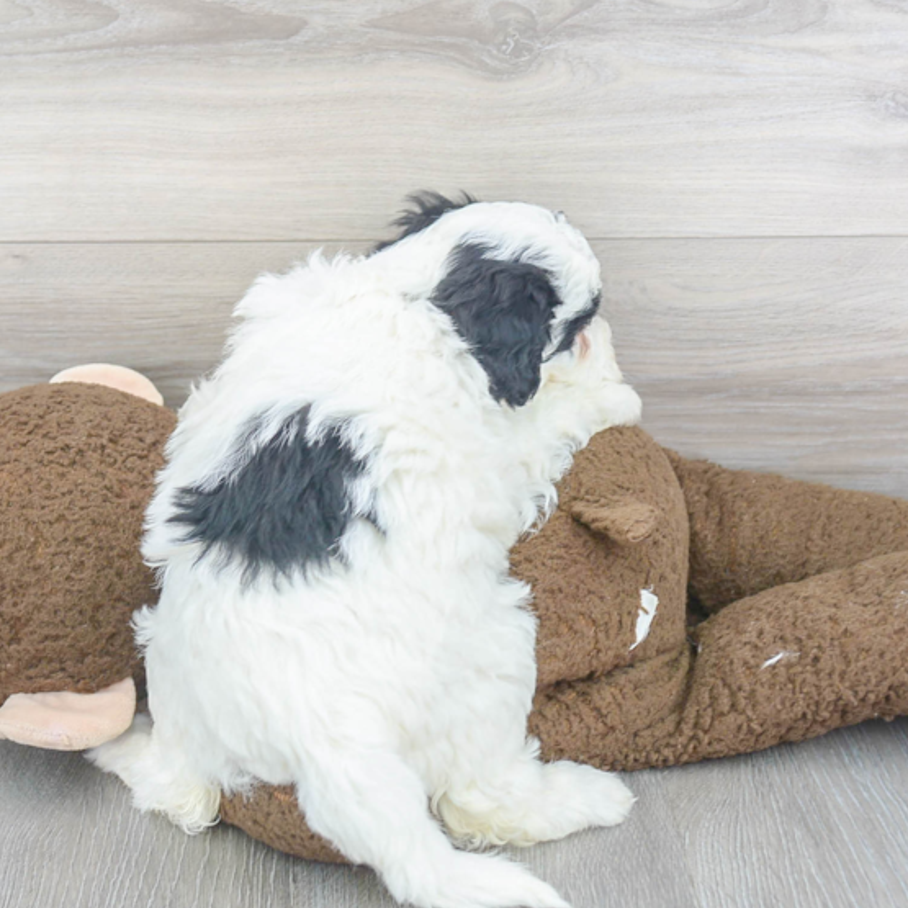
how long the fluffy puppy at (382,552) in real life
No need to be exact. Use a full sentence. Based on the photo, the length of the fluffy puppy at (382,552) is estimated at 29 cm.
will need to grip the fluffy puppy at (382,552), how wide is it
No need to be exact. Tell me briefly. The fluffy puppy at (382,552) has a width of 17 cm.
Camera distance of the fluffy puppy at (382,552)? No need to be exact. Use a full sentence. The distance between the lens and the fluffy puppy at (382,552) is 74 cm.
